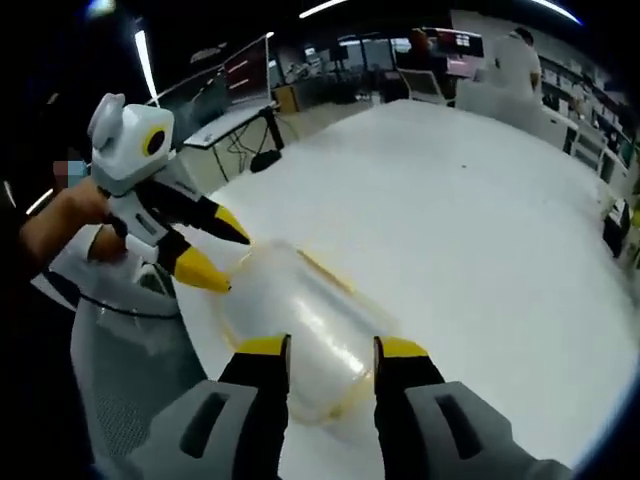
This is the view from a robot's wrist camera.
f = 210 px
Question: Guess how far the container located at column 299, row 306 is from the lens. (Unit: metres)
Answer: ~0.246 metres

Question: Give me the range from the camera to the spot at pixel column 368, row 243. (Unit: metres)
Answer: ~0.288 metres

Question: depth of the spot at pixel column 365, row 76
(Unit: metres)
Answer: ~3.384 metres

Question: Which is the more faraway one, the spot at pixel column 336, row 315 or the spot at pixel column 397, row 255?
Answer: the spot at pixel column 397, row 255

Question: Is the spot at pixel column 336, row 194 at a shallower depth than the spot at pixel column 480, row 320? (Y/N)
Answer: N

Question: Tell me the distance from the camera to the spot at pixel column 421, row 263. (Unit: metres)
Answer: ~0.249 metres

